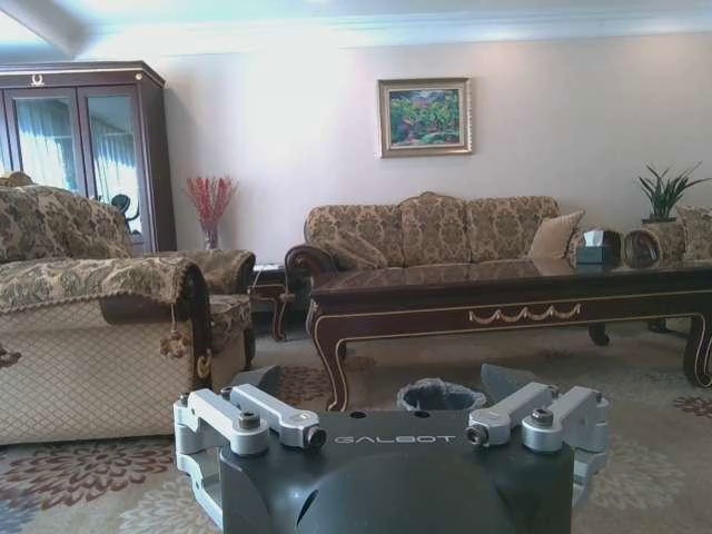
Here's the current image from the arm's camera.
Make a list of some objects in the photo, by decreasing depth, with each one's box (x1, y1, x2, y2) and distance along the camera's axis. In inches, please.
1. framed painting: [378, 78, 473, 157]; 145.5 in
2. green potted plant: [639, 161, 712, 224]; 141.4 in
3. red flower vase: [204, 226, 218, 250]; 138.7 in
4. floral patterned sofa: [285, 192, 561, 276]; 136.6 in
5. wooden glass cabinet: [0, 62, 176, 253]; 127.6 in
6. beige throw pillow: [527, 210, 585, 259]; 125.6 in
7. beige throw pillow: [322, 230, 388, 270]; 117.4 in
8. wooden side table: [248, 264, 294, 342]; 115.7 in
9. tissue box: [576, 245, 620, 265]; 79.9 in
10. patterned armchair: [0, 180, 255, 445]; 57.1 in

